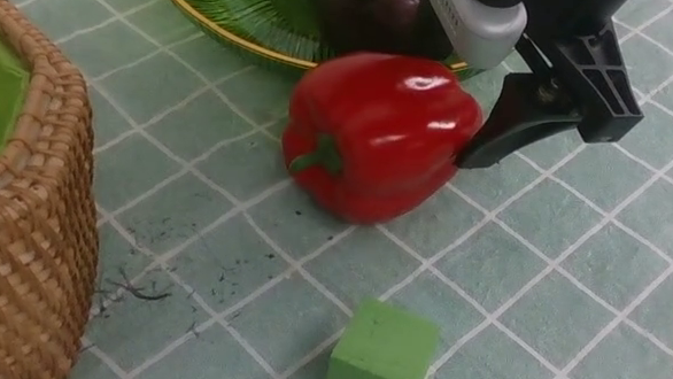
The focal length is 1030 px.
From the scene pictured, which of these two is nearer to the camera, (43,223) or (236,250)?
(43,223)

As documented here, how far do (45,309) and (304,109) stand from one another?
15.5cm

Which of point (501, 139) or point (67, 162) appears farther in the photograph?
point (501, 139)

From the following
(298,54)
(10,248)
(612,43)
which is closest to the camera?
(10,248)

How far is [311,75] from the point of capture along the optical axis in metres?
0.481

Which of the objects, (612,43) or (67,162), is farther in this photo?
(612,43)

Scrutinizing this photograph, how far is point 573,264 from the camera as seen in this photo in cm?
52.1

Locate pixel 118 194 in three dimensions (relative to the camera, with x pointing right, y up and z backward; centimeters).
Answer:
(-10.8, -0.2, -51.7)

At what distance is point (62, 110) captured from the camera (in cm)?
36.6

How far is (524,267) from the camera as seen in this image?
0.516m

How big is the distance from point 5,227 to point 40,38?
8.7cm

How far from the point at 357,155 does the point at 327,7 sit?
130 mm

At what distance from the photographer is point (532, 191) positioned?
552 millimetres

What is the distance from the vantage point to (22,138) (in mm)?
350

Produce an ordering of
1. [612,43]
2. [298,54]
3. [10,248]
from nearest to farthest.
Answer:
1. [10,248]
2. [612,43]
3. [298,54]

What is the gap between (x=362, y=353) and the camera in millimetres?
426

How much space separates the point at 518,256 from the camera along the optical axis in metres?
0.520

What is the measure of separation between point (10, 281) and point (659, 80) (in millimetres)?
418

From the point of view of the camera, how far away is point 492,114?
0.462 meters

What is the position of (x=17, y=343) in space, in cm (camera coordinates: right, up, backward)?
(-11.5, -5.6, -37.9)

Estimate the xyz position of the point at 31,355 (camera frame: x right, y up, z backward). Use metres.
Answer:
(-0.114, -0.062, -0.393)

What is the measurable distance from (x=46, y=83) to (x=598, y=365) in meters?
0.276

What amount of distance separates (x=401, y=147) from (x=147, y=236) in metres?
0.133
